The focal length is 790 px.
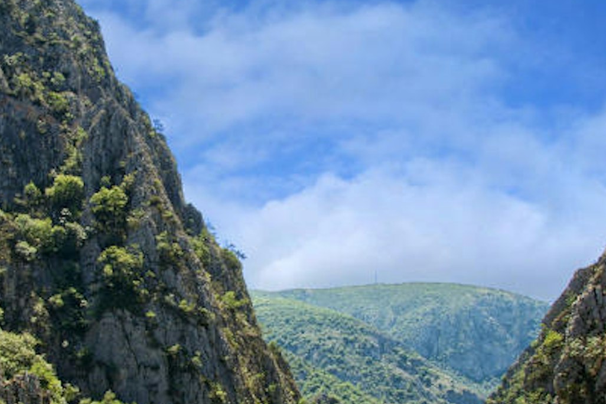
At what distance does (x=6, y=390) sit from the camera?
62487 mm

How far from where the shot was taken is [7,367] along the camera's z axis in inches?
2647

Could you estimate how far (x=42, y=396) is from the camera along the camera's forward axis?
64.4 meters

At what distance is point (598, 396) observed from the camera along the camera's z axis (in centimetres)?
6005

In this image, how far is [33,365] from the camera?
7083cm

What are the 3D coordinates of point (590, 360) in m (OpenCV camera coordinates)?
(21.56, 12.09, 61.93)

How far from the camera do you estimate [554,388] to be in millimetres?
66380

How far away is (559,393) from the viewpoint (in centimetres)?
6311

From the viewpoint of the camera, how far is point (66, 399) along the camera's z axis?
238ft

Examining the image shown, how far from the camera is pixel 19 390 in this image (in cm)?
6261
